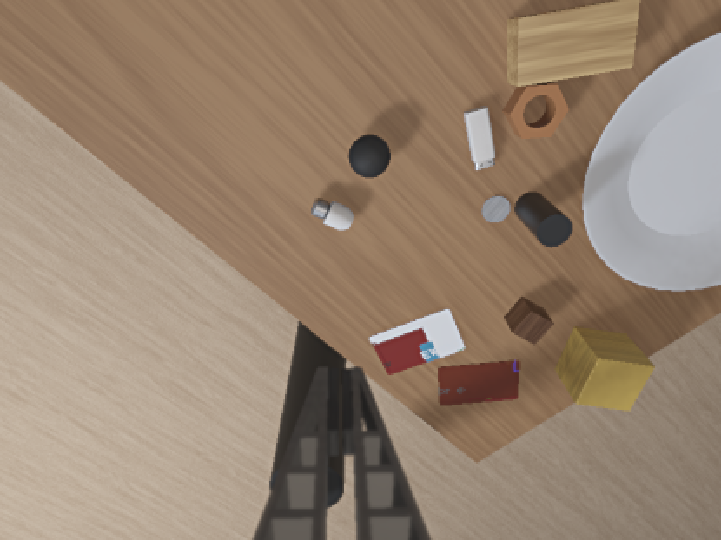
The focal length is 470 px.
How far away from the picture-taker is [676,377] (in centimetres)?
131.4

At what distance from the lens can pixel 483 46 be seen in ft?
1.20

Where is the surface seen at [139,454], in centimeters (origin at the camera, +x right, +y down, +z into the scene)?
(-67.6, 56.4, 141.7)

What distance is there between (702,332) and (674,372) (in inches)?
5.25

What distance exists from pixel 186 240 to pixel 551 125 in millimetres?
920

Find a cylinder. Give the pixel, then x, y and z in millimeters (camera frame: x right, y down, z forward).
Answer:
(542, 219), at (140, -38, 370)

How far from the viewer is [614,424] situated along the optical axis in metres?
1.39

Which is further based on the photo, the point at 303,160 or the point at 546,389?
the point at 546,389

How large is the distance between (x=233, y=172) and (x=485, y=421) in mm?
381

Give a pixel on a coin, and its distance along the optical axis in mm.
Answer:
[496, 209], 423 mm

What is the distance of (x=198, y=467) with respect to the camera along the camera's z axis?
4.749 feet

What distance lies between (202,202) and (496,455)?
1320 millimetres

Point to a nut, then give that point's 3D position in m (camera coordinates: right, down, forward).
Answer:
(548,117), at (0.146, -0.120, 0.380)

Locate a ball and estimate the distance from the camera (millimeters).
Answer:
(369, 157), 368 millimeters

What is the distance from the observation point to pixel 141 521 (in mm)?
1560

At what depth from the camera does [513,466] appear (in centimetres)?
146.2

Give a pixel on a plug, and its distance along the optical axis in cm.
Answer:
(332, 214), 40.2 cm

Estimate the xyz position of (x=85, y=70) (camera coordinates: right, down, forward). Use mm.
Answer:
(-214, -155, 367)

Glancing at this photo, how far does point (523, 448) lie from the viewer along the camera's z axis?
1429 millimetres

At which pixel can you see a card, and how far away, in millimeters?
(417, 342), 487 millimeters

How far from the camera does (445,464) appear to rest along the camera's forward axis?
145.5 cm
